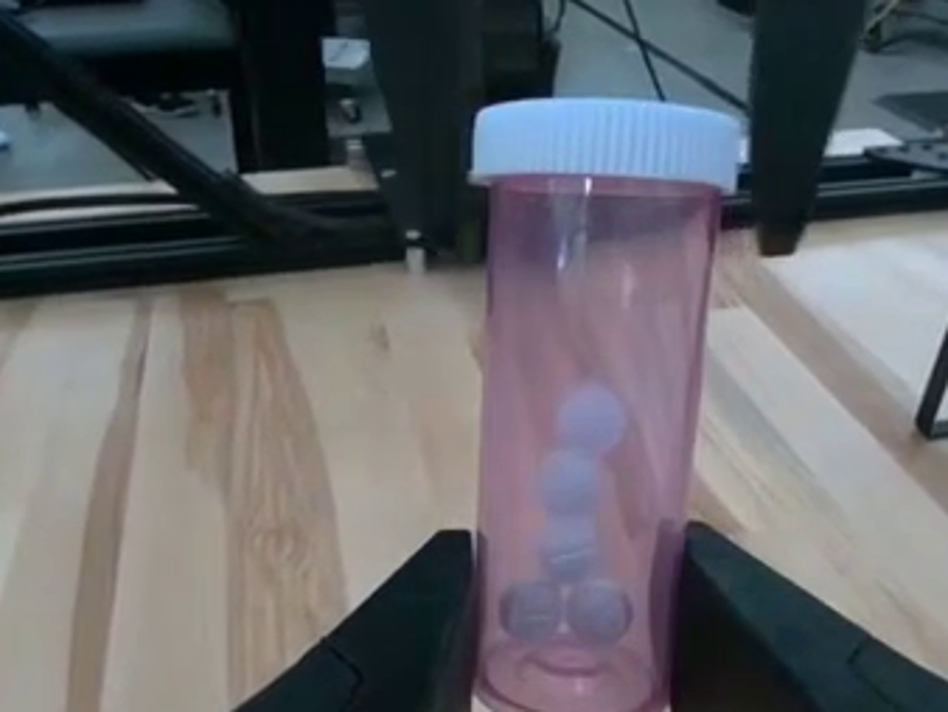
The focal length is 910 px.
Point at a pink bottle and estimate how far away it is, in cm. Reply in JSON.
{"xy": [607, 172], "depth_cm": 8.4}
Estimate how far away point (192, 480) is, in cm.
41.6
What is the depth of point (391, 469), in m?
0.422
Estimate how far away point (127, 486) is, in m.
0.412
